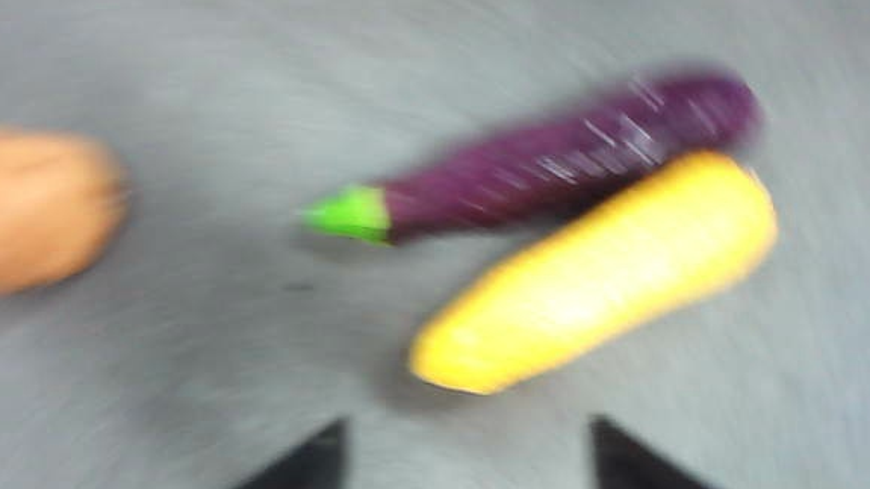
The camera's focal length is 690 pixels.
Distance from the end of the fingers to the potato, please. Use cm. A rough figure will do. Tell me briefly. -> About 20 centimeters from the potato.
Relative to the hand, does the corn cob fall on the left or right? Tell me briefly. -> My answer: right.
What's the remaining forward stroke to the corn cob? Use cm. A rough figure will do. Tell me briefly. -> About 11 centimeters, forward only.
